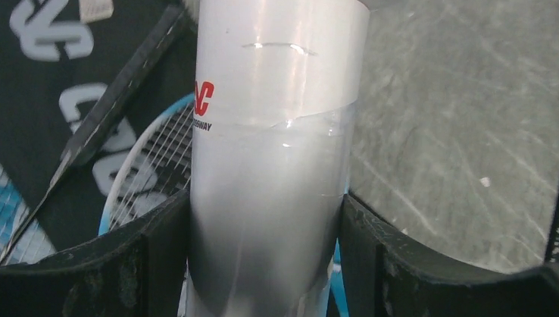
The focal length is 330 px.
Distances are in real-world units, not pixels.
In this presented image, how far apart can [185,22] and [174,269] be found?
0.927 feet

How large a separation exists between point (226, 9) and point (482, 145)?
346 millimetres

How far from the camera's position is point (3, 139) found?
0.998 feet

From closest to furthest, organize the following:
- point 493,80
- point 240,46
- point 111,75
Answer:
point 240,46, point 111,75, point 493,80

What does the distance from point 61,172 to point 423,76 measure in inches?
15.14

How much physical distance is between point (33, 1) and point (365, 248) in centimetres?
44.0

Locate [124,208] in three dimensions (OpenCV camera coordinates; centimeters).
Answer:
(-13.7, 4.5, 28.9)

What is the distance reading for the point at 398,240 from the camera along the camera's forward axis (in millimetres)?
91

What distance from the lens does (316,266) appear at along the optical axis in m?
0.118

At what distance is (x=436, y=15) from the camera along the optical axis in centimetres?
40.4

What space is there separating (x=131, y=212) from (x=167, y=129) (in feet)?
0.272

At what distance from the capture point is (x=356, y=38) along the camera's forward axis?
0.350 ft

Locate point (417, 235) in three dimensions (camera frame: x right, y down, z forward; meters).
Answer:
(0.135, 0.075, 0.318)

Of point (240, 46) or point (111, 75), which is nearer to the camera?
point (240, 46)

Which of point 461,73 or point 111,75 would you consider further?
point 461,73

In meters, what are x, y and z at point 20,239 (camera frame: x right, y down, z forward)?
(-0.227, 0.071, 0.284)

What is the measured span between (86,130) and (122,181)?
0.182ft

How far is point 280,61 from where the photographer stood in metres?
0.098

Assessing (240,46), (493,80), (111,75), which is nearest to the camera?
(240,46)

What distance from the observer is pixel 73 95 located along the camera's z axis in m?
0.325

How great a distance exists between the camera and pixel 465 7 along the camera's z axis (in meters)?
0.409

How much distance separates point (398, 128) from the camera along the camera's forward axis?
353 millimetres

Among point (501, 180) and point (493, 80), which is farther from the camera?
point (493, 80)
